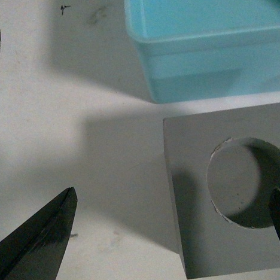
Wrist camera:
the blue box @ (224, 47) separation from fingertips (millimeters): 100
